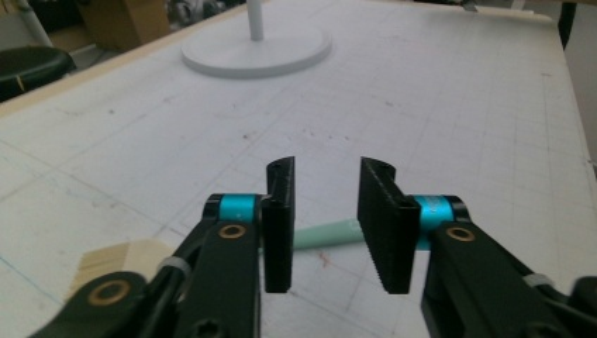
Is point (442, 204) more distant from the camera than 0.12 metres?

No.

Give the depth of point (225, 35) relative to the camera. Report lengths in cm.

44.7 centimetres.

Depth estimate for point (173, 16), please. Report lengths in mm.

2327 millimetres, roughly.

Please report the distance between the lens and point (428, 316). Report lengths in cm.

Looks like 7.3 centimetres.

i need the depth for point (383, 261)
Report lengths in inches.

Approximately 3.4 inches.

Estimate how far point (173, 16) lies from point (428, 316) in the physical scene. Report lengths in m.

The distance is about 2.742 metres.

